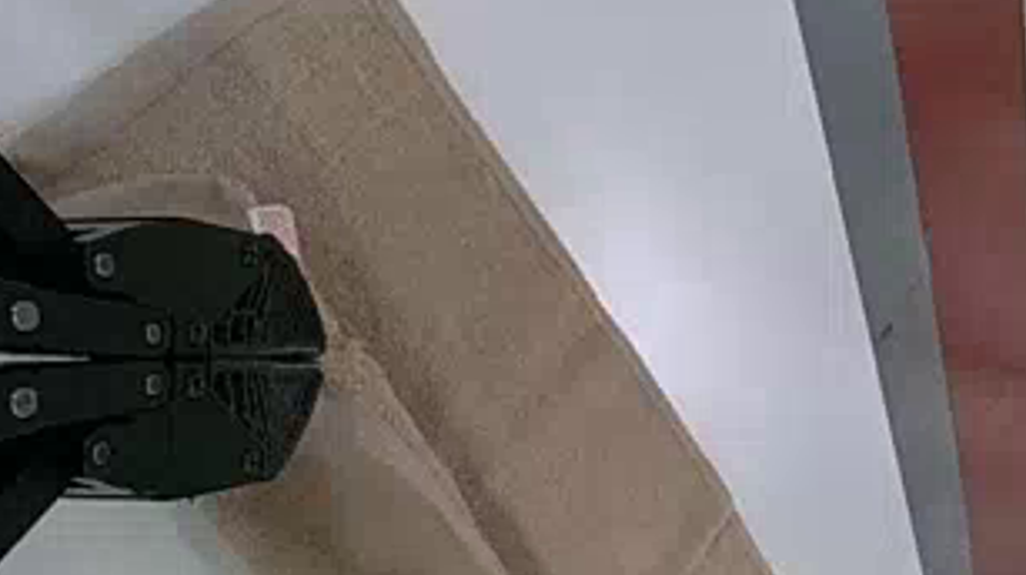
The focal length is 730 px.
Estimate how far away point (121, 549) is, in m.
0.269
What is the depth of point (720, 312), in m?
0.457
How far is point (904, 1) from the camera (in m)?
1.964
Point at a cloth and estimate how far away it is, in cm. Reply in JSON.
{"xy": [492, 536], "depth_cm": 36.6}
